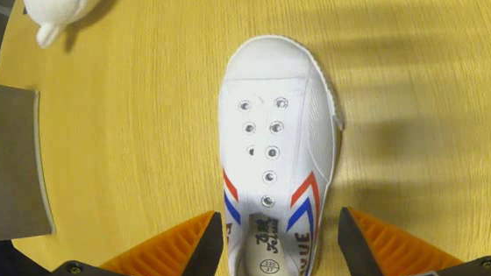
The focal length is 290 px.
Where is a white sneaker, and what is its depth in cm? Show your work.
Location: (280, 120)
Edges: (224, 180), (331, 176)
Apparent size = sqrt((331 - 224)**2 + (180 - 176)**2) = 107 px
Real size ~ 7.4 cm
Distance from the camera = focal length * real size / apparent size = 290 * 7.4 / 107 = 20.1 cm
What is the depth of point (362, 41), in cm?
23.2
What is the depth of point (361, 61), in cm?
23.0
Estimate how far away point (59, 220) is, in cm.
30.7
